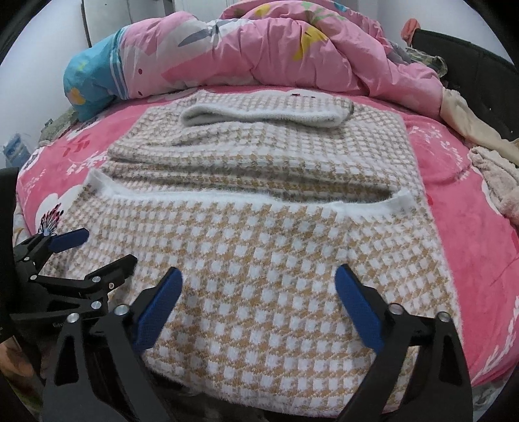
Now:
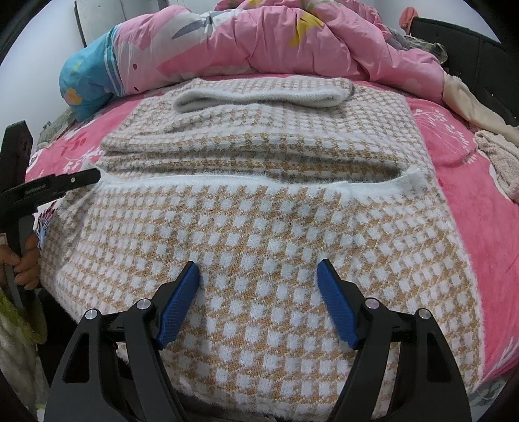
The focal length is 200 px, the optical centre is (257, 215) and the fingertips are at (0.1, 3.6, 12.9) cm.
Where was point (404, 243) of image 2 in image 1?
[392, 259]
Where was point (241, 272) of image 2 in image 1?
[248, 281]
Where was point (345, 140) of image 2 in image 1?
[342, 163]
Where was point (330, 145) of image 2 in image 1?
[328, 169]
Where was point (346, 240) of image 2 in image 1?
[341, 254]
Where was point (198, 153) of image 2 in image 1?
[206, 170]
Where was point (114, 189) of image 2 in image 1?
[123, 200]
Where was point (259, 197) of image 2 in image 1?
[264, 214]
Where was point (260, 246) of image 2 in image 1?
[265, 258]
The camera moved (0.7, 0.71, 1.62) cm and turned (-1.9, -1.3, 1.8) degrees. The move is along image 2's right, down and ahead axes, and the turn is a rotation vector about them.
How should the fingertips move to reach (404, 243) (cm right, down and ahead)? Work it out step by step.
Same point in image 1: (392, 259)
Lens distortion: too large to triangulate
Depth by eye ≈ 10.9 cm
Right of the camera ≈ 10.2 cm
Down from the camera ≈ 2.0 cm
From the fingertips = (right, down, depth) - fingertips = (10.2, 2.0, 10.9) - (0.1, 3.6, 12.9) = (10.1, -1.6, -2.0) cm
Between the fingers? no
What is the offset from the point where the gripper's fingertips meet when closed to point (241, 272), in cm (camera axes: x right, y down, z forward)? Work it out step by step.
Same point in image 1: (248, 281)
Lens distortion: small
With the camera's turn undone = (248, 281) rotated by (1.9, 1.3, -1.8) degrees = (255, 274)
Parallax in x = 255 - 241 = 14 px
Pixels from centre = 255 - 257 = -2 px
Depth = (focal length · move right - pixels from centre · move ahead) / parallax = (200 · 0.7 - (-2) · 1.62) / 14 = (140 - (-3.24)) / 14 = 143.24 / 14 = 10.2 cm
Right of the camera = (x - centre x) · depth / focal length = (241 - 257) · 10.2 / 200 = -0.8 cm
Down from the camera = (y - centre y) · depth / focal length = (272 - 215) · 10.2 / 200 = 2.9 cm
From the fingertips = (right, down, depth) - fingertips = (-0.8, 2.9, 10.2) - (0.1, 3.6, 12.9) = (-0.9, -0.7, -2.7) cm
Between the fingers? maybe
